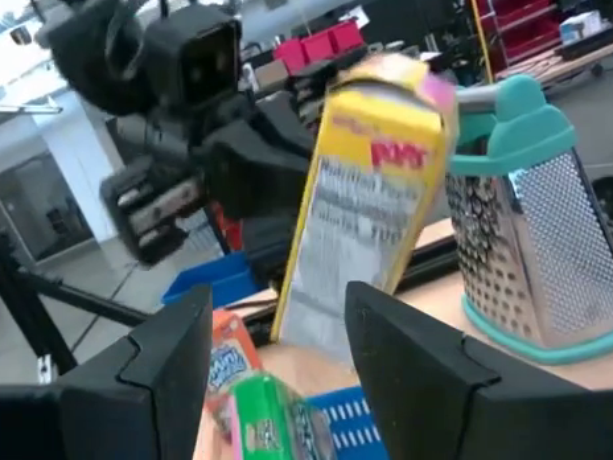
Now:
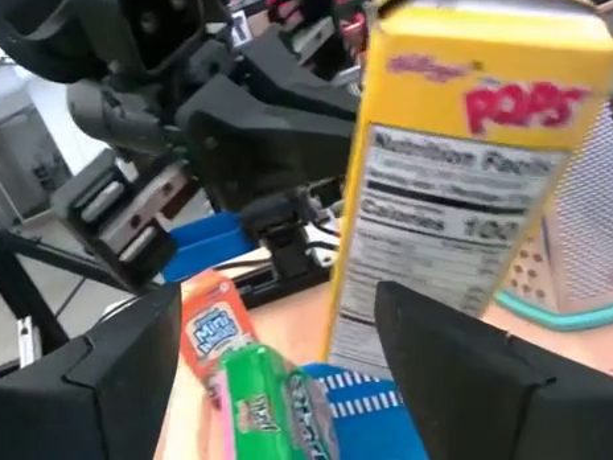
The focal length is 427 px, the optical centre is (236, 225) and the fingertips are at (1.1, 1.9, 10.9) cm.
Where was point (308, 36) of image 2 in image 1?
[312, 106]
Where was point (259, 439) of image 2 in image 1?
[265, 457]
